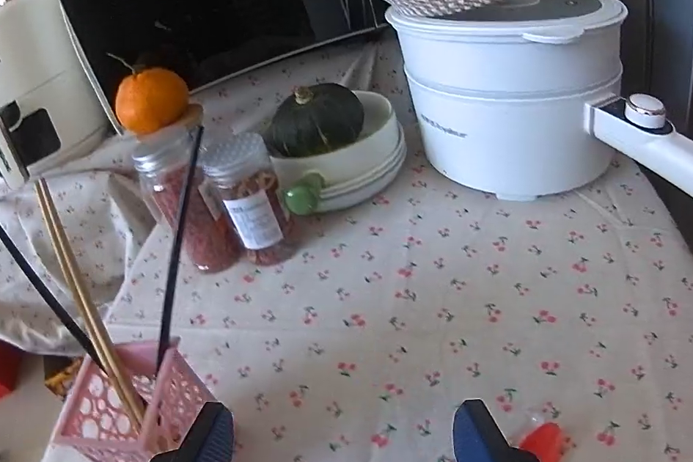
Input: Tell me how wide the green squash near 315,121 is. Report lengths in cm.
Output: 9.9
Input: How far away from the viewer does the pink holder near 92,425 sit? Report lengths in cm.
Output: 25.2
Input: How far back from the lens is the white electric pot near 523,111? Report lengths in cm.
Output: 32.9
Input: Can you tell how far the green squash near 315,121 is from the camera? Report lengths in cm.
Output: 41.8
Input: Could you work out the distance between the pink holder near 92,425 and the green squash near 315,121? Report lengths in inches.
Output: 13.1
